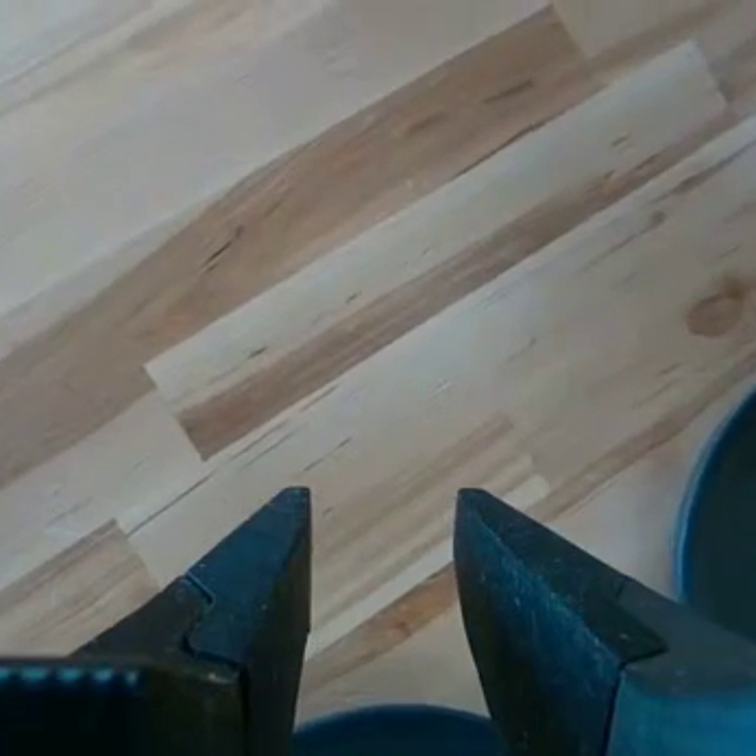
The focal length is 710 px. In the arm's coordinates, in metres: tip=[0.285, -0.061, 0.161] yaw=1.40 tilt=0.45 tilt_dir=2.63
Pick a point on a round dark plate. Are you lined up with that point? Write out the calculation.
Round dark plate: at (393, 744)
Going straight down, the gripper lands at: (284, 479)
Error right in the picture ≈ 0.038 m
Error up in the picture ≈ -0.098 m
Picture right, in the arm's axes = (cos(yaw), sin(yaw)) = (cos(1.40), sin(1.40)) = (0.170, 0.985)
Picture up, in the arm's axes = (-sin(yaw), cos(yaw)) = (-0.985, 0.170)
Move = error right × picture right + error up × picture up = 0.038 × (0.170, 0.985) + (-0.098) × (-0.985, 0.170) = (0.103, 0.021) m
Target = tip + move = (0.285, -0.061) + (0.103, 0.021) = (0.388, -0.040) m
Length of the move = √(0.103² + 0.021²) = 0.105 m
Lined up (within 0.02 m)? 0.105 ≥ 0.02, so no
